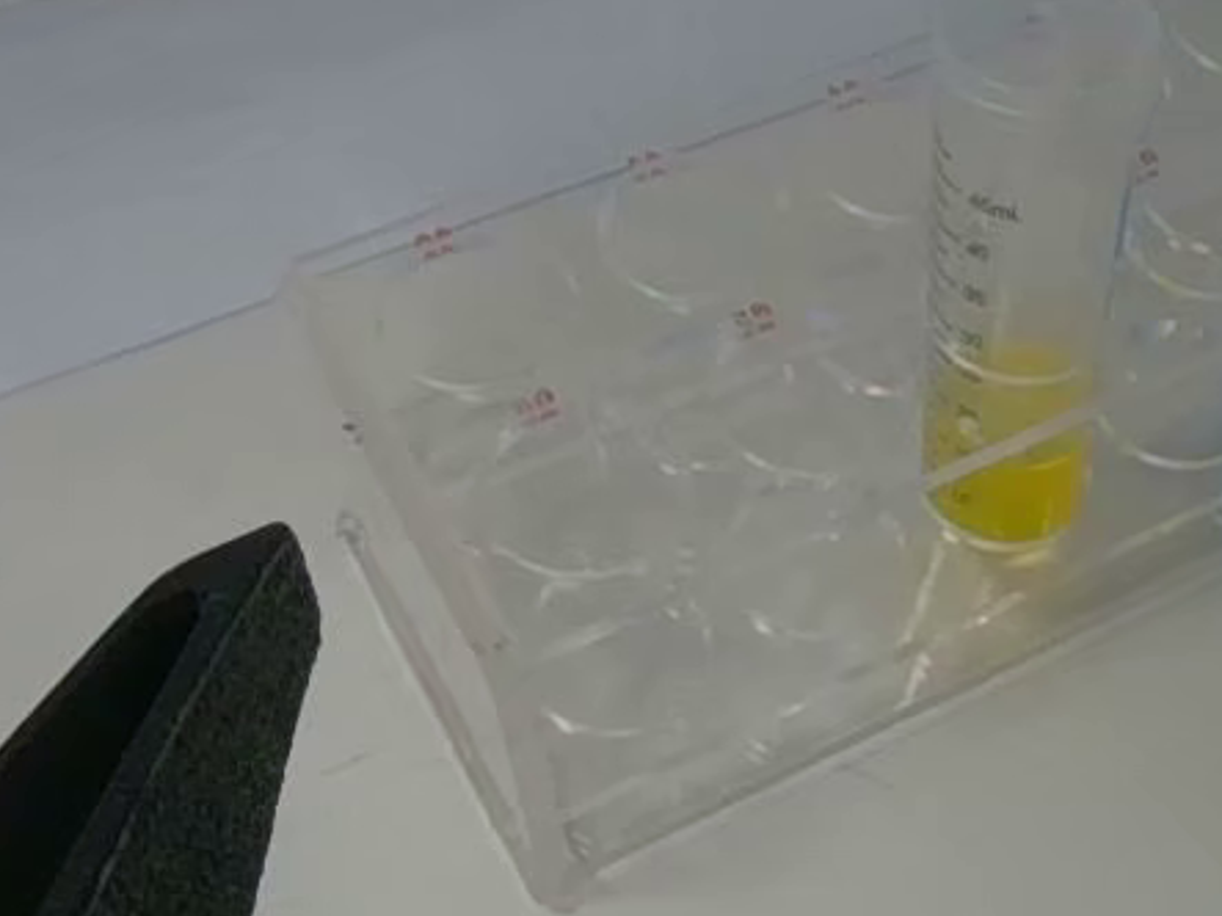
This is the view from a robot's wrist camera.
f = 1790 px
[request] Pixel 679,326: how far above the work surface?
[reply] 0.072m
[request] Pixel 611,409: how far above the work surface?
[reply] 0.070m
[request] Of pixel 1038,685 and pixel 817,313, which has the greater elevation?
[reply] pixel 817,313
